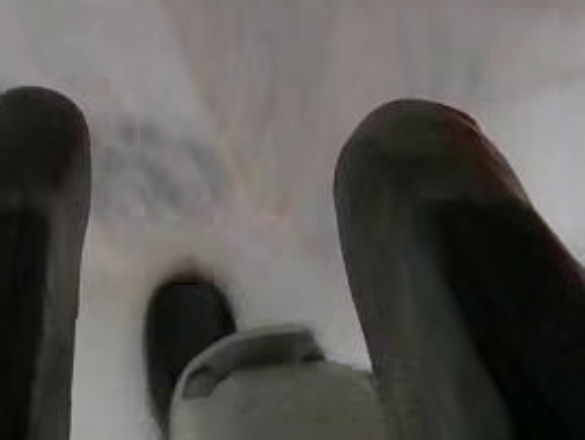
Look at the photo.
### What depth does the camera see the spot at (238,203) at in cm?
65.8cm.

### Tell me how far into the scene the spot at (288,234) sits, measured from the camera. Measure in cm.
66.6cm.

### Give an estimate of the distance between the spot at (238,203) and the spot at (150,108). Measure in cm.
9.8cm.

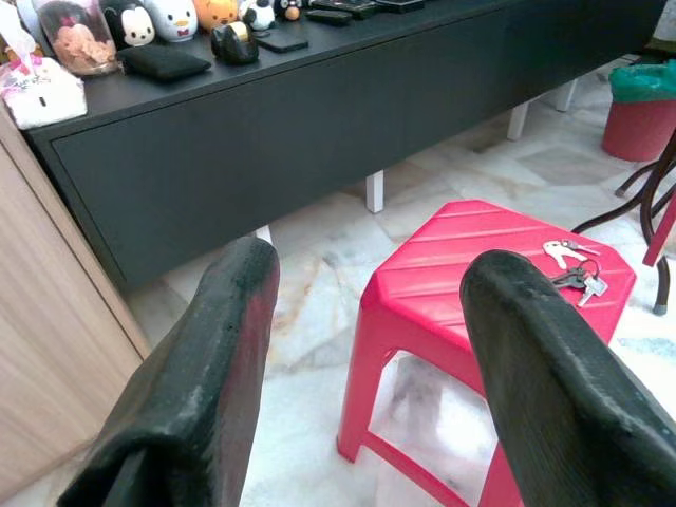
### What depth does the camera see the spot at (371,64) at in cm?
94.1cm.

### Tell me how far into the scene the spot at (327,361) sits, measured from the camera. Measure in cm.
95.5cm.

### Give an estimate of the distance between the spot at (346,31) and the spot at (423,57). Measure in cm.
20.0cm.

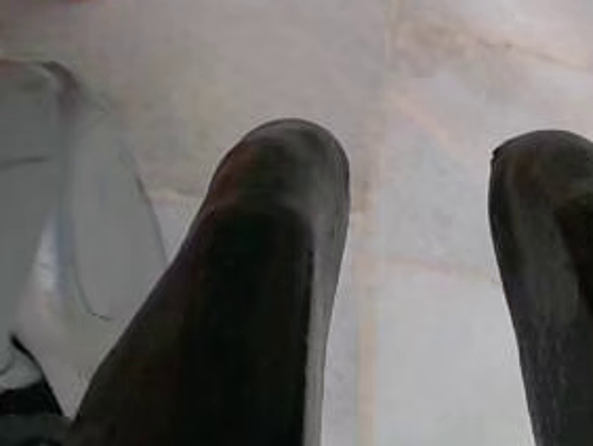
### What depth does the camera see the spot at (196,133) at in cm?
56.5cm.

### Tell me how far into the scene the spot at (406,89) sits, measured from the camera. Measure in cm.
55.7cm.

### Give an estimate of the distance between the spot at (266,13) and the spot at (110,64). Measure in cm.
10.8cm.

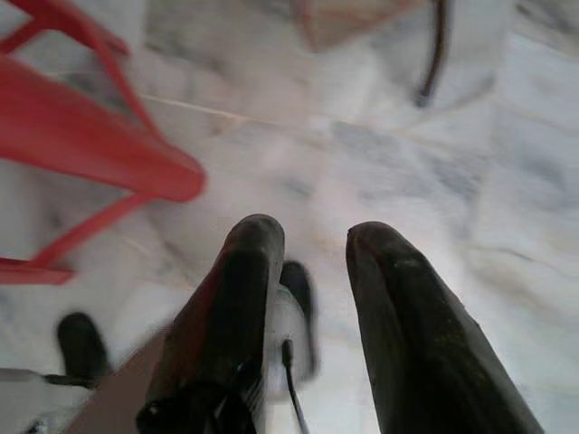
### What depth does the camera see the spot at (105,335) at in cm?
64.0cm.

### Tell me how far into the scene the spot at (438,246) sits, measured from the camera. Measure in cm.
62.1cm.

### Give an estimate of the distance between the spot at (105,335) and the spot at (425,173). Measure in cm.
62.5cm.

